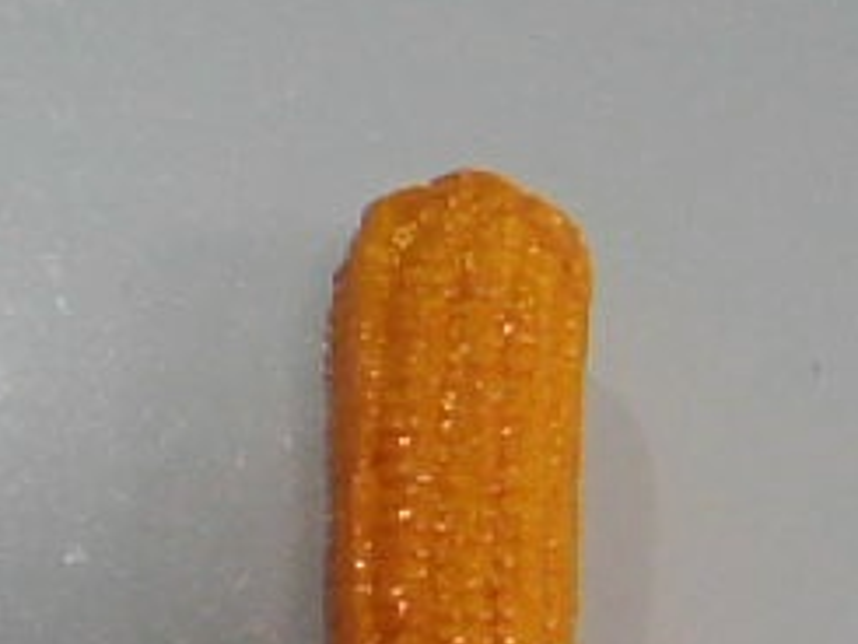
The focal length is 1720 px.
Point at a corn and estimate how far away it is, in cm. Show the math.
Location: (460, 614)
Edges: (327, 567), (579, 576)
Size in the image = sqrt((579 - 327)^2 + (576 - 567)^2) = 252 px
True size ≈ 4.0 cm
Depth = focal length * true size / size in the image = 1720 * 4.0 / 252 = 27.3 cm
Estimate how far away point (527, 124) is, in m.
0.35
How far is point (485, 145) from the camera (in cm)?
35.0
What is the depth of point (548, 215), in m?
0.29
